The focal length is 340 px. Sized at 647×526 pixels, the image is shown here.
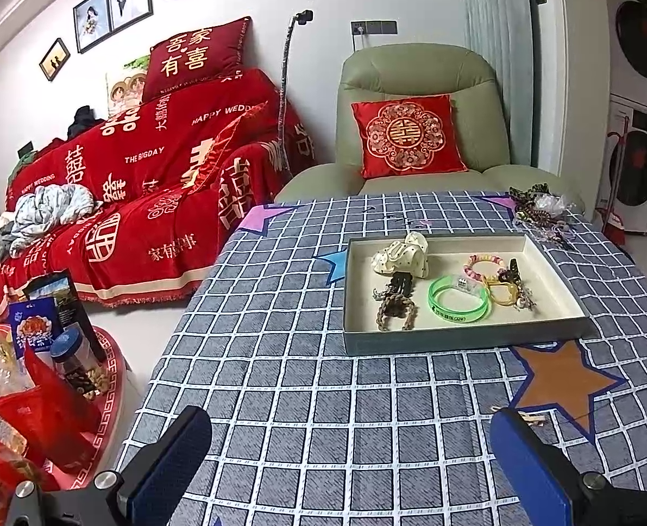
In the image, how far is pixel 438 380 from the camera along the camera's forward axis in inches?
11.83

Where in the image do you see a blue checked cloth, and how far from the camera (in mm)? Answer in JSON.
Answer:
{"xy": [346, 430], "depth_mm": 273}

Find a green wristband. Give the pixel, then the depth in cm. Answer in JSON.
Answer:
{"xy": [457, 299], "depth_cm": 39.8}

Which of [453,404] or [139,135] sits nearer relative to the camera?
[453,404]

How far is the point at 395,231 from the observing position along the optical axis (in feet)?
1.928

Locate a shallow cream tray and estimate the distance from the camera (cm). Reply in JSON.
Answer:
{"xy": [557, 280], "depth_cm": 37.1}

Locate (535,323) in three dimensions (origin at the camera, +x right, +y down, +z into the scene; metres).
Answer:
(0.225, 0.057, 0.301)

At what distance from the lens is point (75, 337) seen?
555 millimetres

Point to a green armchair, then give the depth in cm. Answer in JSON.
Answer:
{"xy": [420, 73], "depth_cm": 130.4}

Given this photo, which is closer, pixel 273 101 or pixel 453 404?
pixel 453 404

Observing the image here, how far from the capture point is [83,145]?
168.2 centimetres

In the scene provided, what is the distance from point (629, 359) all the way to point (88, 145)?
8.276 feet

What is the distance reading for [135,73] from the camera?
5.344 ft

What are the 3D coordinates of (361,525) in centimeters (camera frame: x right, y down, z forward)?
(2.5, 19.4, 19.3)

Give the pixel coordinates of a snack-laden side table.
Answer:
(20,392)

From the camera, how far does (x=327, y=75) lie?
68.20 inches

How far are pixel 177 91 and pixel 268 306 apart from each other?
1742 mm

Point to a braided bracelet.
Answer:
(394, 311)

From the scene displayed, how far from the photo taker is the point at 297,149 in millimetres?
1710

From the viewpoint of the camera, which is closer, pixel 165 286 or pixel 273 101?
pixel 165 286

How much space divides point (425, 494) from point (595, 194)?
64.92 inches

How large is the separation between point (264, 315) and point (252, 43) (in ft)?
6.054

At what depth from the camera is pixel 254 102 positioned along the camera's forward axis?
160.7cm
